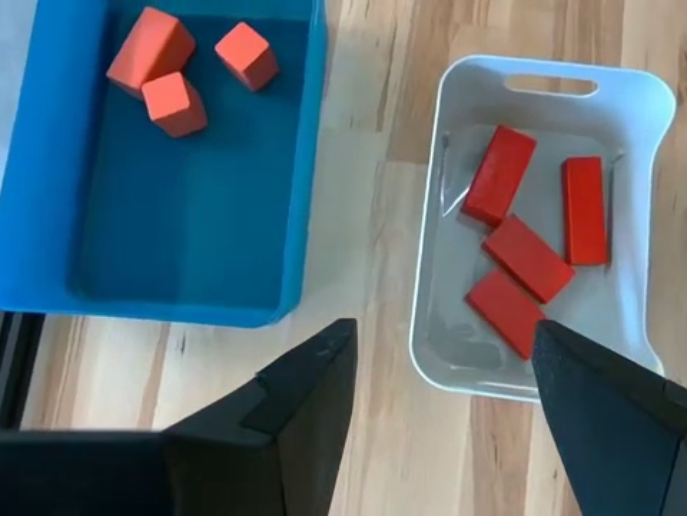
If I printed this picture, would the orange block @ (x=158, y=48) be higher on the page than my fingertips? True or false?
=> true
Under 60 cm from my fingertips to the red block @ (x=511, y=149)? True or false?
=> true
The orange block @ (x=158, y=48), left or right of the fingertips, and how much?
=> left by 193 mm
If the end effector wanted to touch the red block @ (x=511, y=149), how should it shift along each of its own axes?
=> right by 57 mm; up by 20 mm; forward by 223 mm
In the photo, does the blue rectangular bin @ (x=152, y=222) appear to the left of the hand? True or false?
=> true
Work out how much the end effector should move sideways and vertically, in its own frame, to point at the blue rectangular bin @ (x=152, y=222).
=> left by 205 mm; down by 34 mm
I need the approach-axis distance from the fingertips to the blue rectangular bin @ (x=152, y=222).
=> around 237 mm
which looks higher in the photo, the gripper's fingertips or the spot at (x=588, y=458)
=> the gripper's fingertips
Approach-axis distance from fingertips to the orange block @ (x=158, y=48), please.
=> around 266 mm
